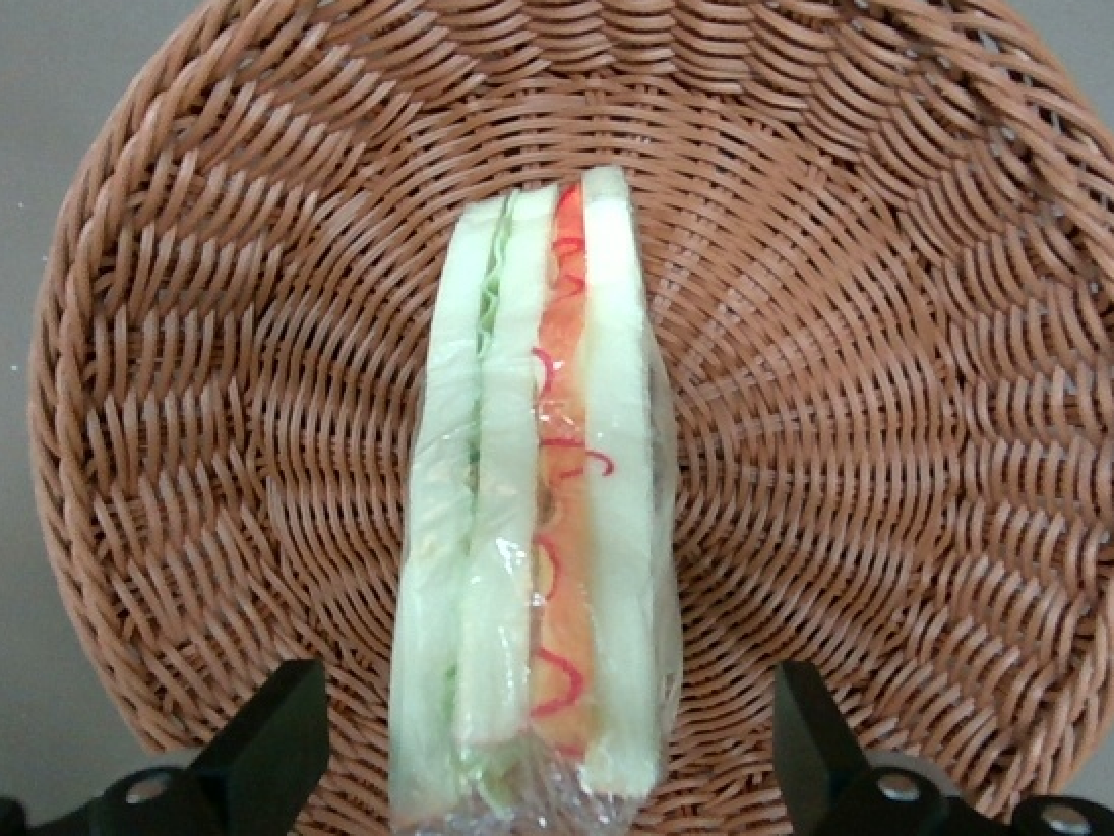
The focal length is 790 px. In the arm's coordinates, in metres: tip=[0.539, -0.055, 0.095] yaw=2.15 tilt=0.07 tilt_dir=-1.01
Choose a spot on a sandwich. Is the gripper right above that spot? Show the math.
Sandwich: pixel (539, 515)
Spot straight below the gripper: (557, 676)
Offset right in the image ≈ -0.003 m
Offset up in the image ≈ 0.036 m
Image right, in the arm's axes = (cos(yaw), sin(yaw)) = (cos(2.15), sin(2.15)) = (-0.547, 0.837)
Image up, in the arm's axes = (-sin(yaw), cos(yaw)) = (-0.837, -0.547)
Move = offset right * image right + offset up * image up = -0.003 * (-0.547, 0.837) + 0.036 * (-0.837, -0.547) = (-0.028, -0.022) m
New position = tip + move = (0.539, -0.055) + (-0.028, -0.022) = (0.511, -0.077) m
Distance to move = sqrt((-0.028)^2 + (-0.022)^2) = 0.036 m
Lined up (within 0.02 m)? 0.036 >= 0.02, so no
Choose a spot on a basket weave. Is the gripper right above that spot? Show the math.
Basket weave: pixel (936, 434)
Spot straight below the gripper: (557, 676)
Offset right in the image ≈ 0.101 m
Offset up in the image ≈ 0.036 m
Image right, in the arm's axes = (cos(yaw), sin(yaw)) = (cos(2.15), sin(2.15)) = (-0.547, 0.837)
Image up, in the arm's axes = (-sin(yaw), cos(yaw)) = (-0.837, -0.547)
Move = offset right * image right + offset up * image up = 0.101 * (-0.547, 0.837) + 0.036 * (-0.837, -0.547) = (-0.085, 0.065) m
New position = tip + move = (0.539, -0.055) + (-0.085, 0.065) = (0.454, 0.010) m
Distance to move = sqrt((-0.085)^2 + 0.065^2) = 0.107 m
Lined up (within 0.02 m)? 0.107 >= 0.02, so no
